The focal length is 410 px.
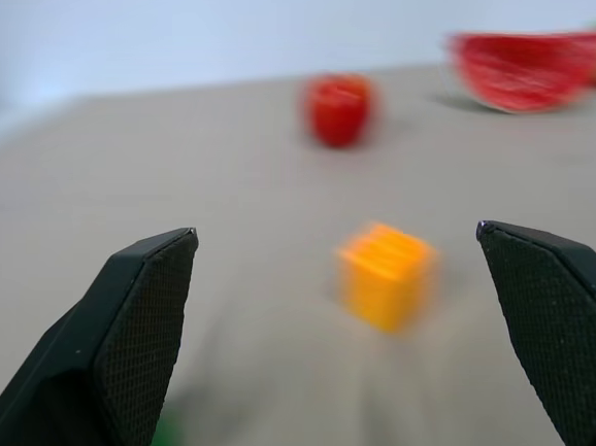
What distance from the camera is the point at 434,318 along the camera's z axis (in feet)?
0.639

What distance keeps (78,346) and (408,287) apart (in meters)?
0.143

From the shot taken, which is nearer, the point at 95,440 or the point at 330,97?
the point at 95,440

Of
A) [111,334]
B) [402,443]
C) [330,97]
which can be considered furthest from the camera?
[330,97]

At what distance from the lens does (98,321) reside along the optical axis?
6.2cm

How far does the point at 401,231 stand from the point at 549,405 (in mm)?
175

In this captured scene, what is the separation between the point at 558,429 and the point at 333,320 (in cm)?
13.2

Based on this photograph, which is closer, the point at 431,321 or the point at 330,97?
the point at 431,321

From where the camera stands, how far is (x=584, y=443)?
0.065 m

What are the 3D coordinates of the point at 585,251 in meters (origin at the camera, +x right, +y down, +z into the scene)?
(0.052, 0.005, 0.073)

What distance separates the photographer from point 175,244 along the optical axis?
88 mm

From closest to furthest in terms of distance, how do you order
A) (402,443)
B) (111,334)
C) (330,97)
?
(111,334)
(402,443)
(330,97)

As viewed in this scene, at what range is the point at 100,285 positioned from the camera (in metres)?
0.069

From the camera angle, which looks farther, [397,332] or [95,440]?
[397,332]

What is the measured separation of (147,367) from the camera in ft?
0.237

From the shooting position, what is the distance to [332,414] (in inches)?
6.14

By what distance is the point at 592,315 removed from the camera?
0.206 feet

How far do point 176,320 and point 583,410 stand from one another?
0.077 meters

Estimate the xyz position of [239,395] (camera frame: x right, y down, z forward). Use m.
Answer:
(-0.023, 0.069, 0.162)

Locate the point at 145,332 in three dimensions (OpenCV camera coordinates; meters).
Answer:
(-0.026, 0.019, 0.071)

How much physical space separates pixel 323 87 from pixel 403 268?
0.755ft

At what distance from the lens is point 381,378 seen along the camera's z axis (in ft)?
0.558

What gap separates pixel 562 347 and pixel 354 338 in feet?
0.411
